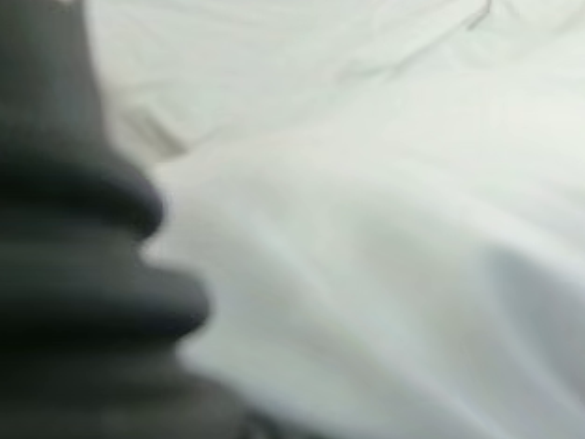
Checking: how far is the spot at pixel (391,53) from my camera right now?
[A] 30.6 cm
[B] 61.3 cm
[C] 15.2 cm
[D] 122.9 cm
B
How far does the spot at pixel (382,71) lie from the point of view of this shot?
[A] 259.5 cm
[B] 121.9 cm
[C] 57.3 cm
C
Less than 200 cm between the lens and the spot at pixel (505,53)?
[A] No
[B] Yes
B
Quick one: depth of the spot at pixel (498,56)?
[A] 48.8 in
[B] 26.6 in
B
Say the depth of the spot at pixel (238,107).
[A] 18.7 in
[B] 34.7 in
A
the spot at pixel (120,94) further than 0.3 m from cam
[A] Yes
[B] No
A
